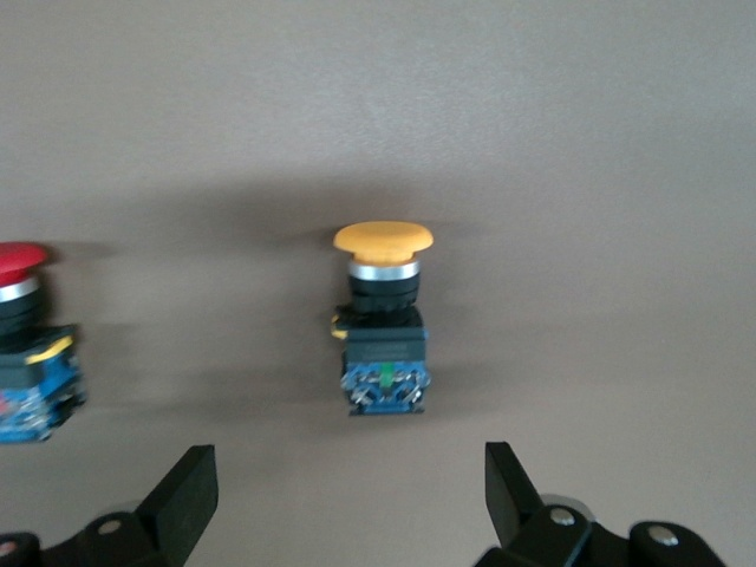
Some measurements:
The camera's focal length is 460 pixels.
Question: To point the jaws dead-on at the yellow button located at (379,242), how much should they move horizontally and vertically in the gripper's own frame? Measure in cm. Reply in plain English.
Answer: The sideways and vertical offset from the gripper's axis to the yellow button located at (379,242) is 1.1 centimeters right and 7.4 centimeters up.

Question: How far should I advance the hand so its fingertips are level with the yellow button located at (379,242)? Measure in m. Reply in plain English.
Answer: The along-axis distance from the fingertips to the yellow button located at (379,242) works out to 0.027 meters.

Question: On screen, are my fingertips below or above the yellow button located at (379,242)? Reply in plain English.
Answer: The fingertips appear below the yellow button located at (379,242) in the photo.

